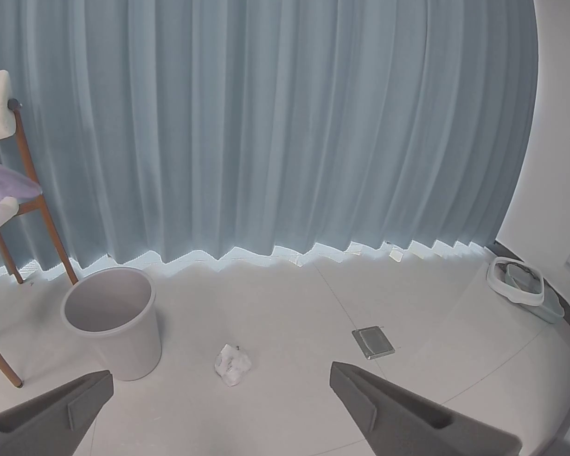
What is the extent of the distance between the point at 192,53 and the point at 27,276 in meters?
1.08

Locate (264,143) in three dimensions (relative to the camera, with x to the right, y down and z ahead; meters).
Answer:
(-0.063, -0.287, 0.807)

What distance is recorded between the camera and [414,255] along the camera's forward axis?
1.24 metres

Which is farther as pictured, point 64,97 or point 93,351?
point 64,97

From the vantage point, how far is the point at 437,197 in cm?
106.8

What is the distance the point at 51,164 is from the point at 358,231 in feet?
4.02

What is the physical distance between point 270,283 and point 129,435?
66.0 centimetres

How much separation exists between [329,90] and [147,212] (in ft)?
2.52

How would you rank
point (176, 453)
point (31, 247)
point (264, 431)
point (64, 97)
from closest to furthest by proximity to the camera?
1. point (176, 453)
2. point (264, 431)
3. point (64, 97)
4. point (31, 247)

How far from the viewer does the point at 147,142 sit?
664 millimetres

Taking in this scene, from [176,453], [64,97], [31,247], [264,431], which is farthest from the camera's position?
[31,247]

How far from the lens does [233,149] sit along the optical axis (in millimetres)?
786

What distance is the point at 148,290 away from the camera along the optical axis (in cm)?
47.4

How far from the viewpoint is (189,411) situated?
42.2cm

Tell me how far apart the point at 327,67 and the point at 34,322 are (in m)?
1.28

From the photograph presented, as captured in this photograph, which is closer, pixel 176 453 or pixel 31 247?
pixel 176 453

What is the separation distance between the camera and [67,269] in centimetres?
59.6

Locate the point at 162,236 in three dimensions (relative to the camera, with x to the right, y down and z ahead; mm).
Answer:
(-452, 25, 821)

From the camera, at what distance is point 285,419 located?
456 mm

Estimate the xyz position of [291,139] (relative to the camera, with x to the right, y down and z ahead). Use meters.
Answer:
(0.030, -0.306, 0.834)

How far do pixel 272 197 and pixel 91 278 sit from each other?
65.8 cm

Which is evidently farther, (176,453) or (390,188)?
(390,188)

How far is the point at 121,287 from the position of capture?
52.0 centimetres
